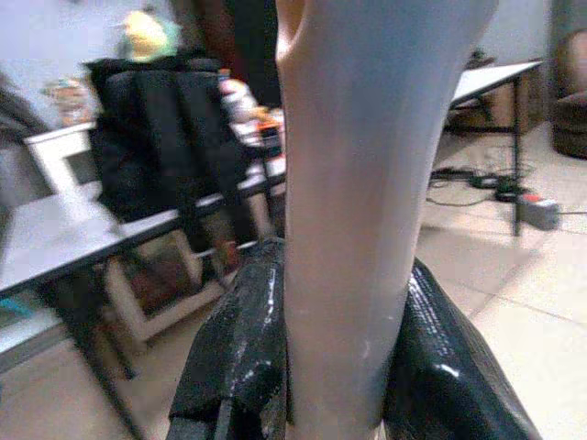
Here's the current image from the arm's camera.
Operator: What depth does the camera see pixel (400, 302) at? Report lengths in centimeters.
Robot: 6.0 centimeters
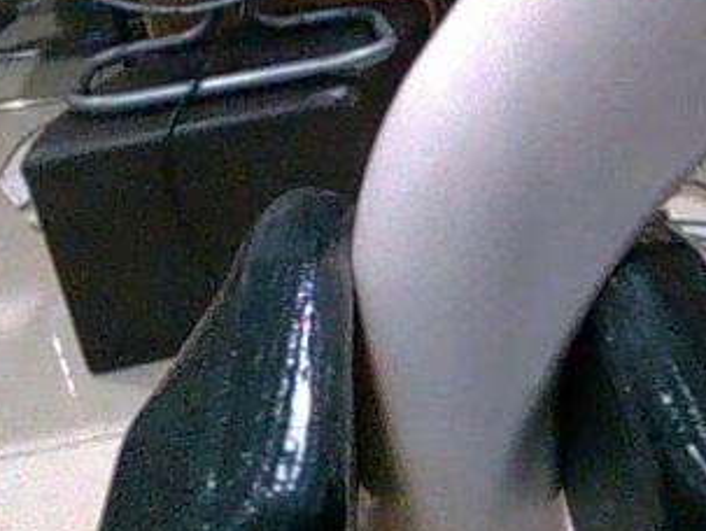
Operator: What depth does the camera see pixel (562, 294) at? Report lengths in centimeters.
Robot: 7.1 centimeters
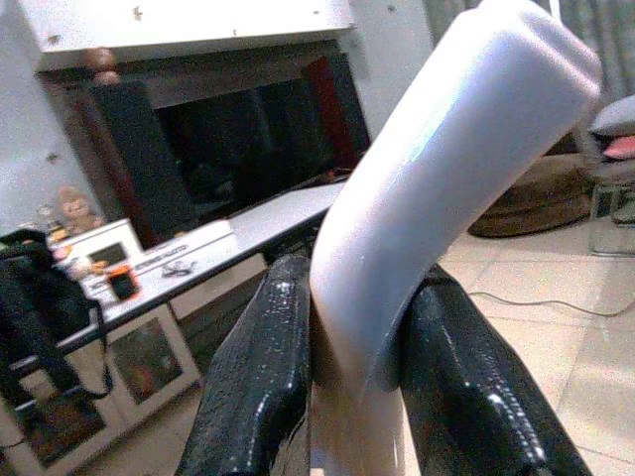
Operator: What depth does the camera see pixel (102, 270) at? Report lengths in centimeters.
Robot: 104.0 centimeters
